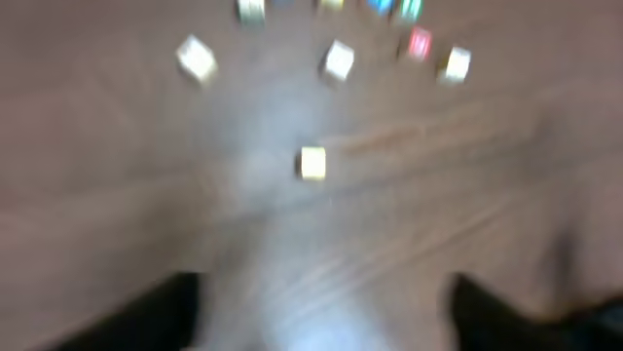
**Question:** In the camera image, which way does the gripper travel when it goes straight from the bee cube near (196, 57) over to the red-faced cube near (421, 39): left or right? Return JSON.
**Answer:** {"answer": "right"}

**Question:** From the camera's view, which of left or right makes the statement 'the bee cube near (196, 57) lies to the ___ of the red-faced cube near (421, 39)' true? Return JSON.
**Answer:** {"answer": "left"}

